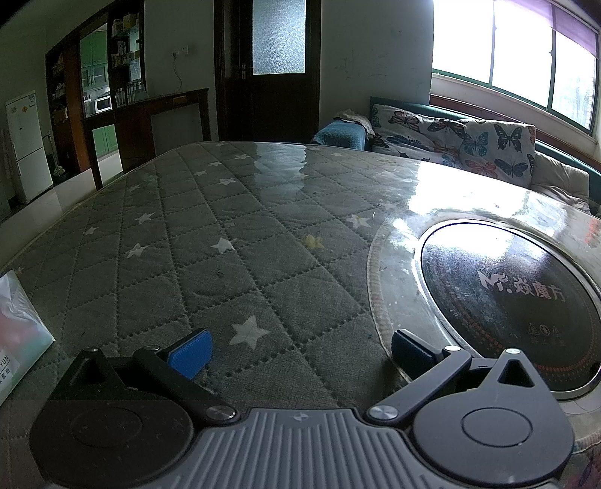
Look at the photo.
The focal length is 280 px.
Distance to the surface at column 315, row 295 exceeds distance to the surface at column 210, row 408 by how much?
[1] 54.5 cm [2] 26.9 cm [3] 13.3 cm [4] 6.6 cm
Answer: [3] 13.3 cm
Is the surface at column 438, row 400 further back in the scene than the surface at column 178, row 90?
[1] Yes [2] No
Answer: [2] No
Compare the depth of the surface at column 358, row 88 and the surface at column 311, row 360. Which is farther?
[1] the surface at column 311, row 360 [2] the surface at column 358, row 88
Answer: [2] the surface at column 358, row 88
